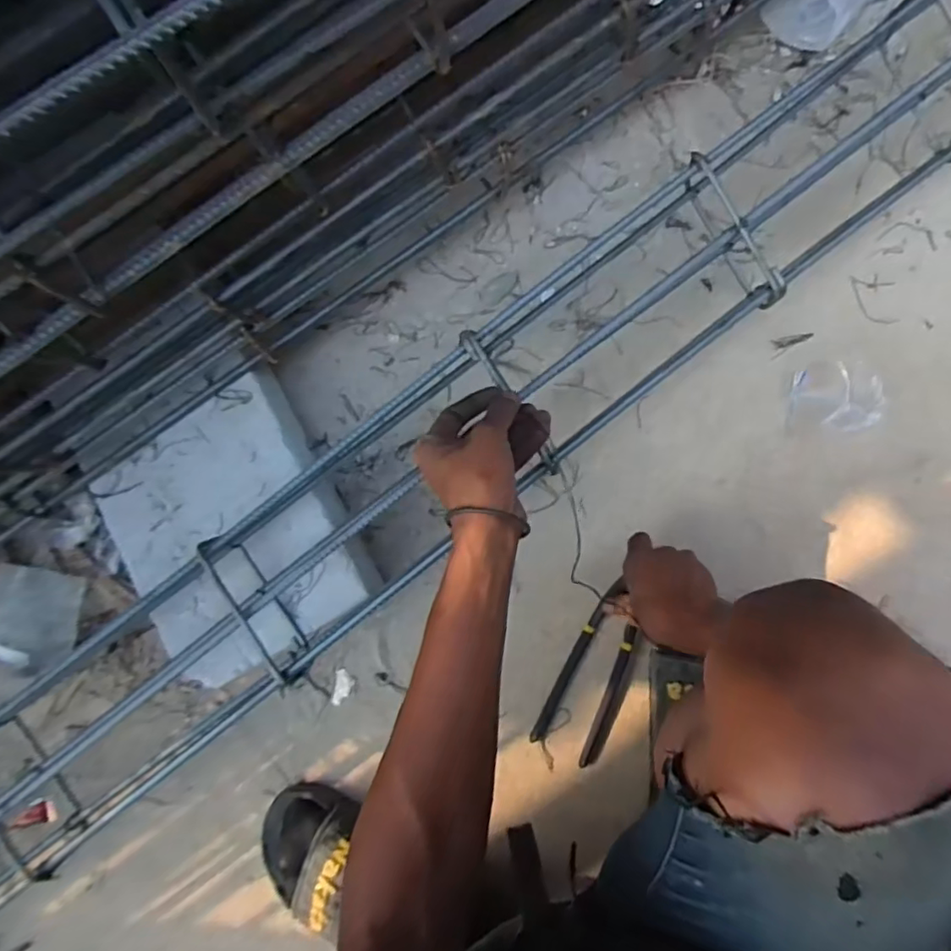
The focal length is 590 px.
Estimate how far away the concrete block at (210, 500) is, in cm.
60.3
